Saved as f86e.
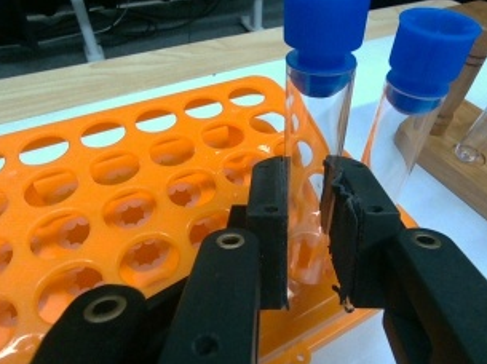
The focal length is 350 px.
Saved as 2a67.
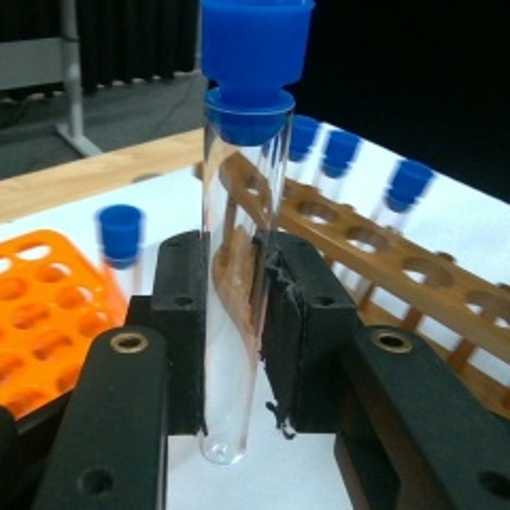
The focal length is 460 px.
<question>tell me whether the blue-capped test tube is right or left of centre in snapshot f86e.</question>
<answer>right</answer>
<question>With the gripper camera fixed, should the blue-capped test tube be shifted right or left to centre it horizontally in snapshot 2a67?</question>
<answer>left</answer>
